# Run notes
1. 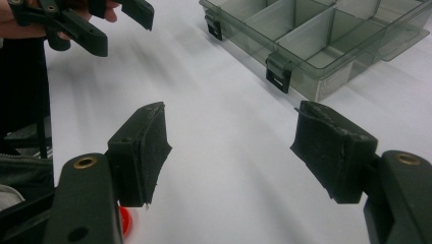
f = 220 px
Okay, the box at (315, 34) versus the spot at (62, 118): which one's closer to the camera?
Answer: the box at (315, 34)
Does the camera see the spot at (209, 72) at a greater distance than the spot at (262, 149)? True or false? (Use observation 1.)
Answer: true
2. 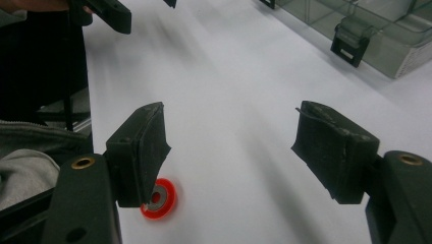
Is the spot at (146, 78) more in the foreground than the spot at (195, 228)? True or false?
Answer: false
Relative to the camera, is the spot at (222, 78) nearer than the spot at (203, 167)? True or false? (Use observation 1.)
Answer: false
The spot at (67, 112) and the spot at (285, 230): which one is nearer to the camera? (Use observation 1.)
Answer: the spot at (285, 230)
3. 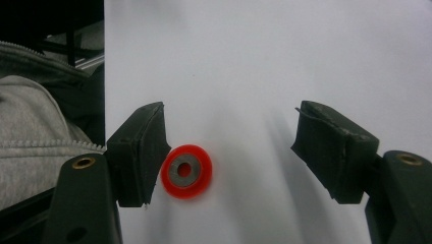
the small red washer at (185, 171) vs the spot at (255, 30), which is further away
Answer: the spot at (255, 30)
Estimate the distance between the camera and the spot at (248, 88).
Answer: 13.9 cm
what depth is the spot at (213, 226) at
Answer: 10.8 cm
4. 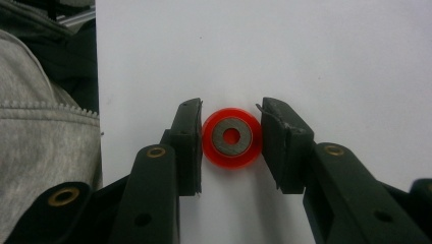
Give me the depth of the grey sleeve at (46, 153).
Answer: 13.3 cm
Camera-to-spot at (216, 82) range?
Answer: 12.5 cm
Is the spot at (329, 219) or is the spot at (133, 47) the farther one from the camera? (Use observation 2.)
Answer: the spot at (133, 47)
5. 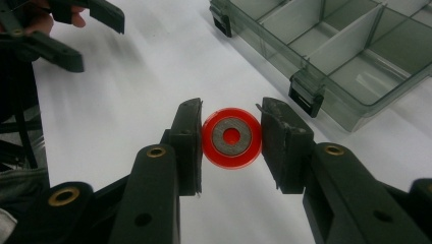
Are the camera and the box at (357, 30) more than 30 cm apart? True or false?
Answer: false
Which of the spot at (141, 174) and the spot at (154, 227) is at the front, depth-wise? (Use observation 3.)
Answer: the spot at (141, 174)
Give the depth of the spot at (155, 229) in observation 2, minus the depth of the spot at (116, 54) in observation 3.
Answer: -2.9 cm
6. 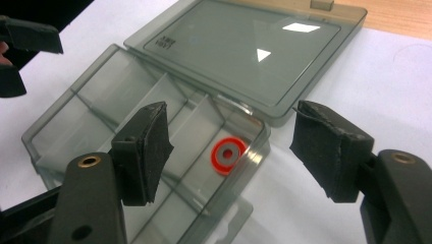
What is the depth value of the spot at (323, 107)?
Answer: 9.0 cm
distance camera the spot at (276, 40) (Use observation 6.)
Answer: 21.3 cm
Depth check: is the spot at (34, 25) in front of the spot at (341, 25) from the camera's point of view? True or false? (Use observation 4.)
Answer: false
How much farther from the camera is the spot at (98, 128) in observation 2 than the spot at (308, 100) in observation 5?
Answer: 7.8 cm
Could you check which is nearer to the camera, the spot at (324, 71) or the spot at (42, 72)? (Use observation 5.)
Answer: the spot at (324, 71)
